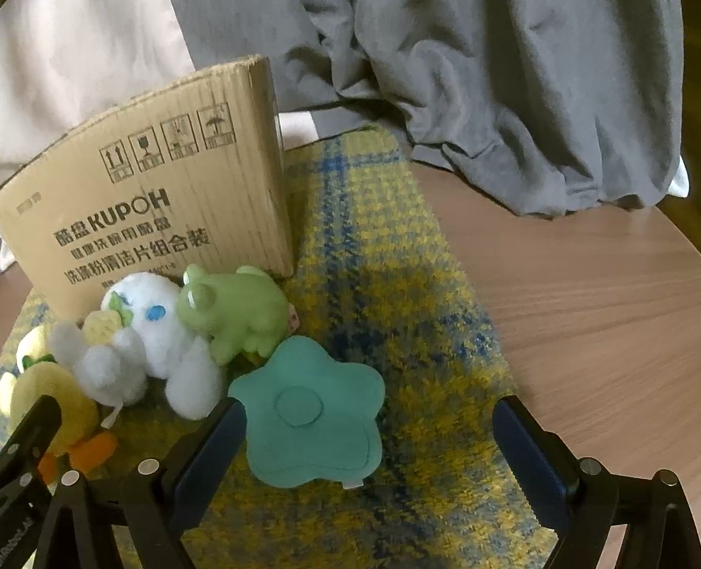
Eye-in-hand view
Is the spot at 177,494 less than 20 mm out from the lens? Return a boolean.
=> false
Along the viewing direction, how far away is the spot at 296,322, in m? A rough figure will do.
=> It's roughly 0.20 m from the lens.
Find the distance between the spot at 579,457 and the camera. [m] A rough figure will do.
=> Maybe 0.12 m.
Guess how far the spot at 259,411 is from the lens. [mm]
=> 137 mm.
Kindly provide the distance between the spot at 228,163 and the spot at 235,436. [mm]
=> About 137 mm, straight-line.
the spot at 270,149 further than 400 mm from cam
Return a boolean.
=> false
